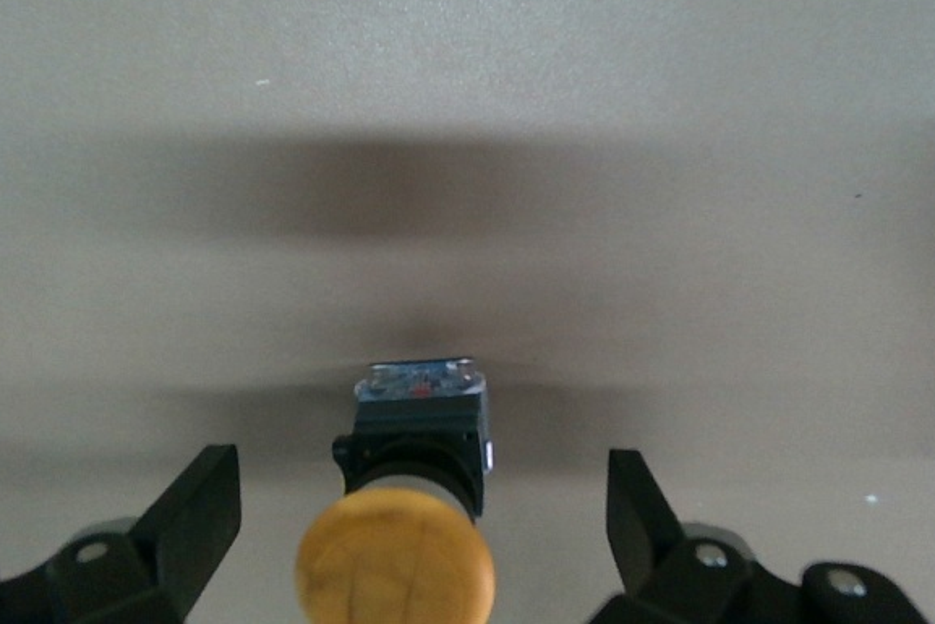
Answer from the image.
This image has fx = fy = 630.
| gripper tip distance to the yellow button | 2in. |
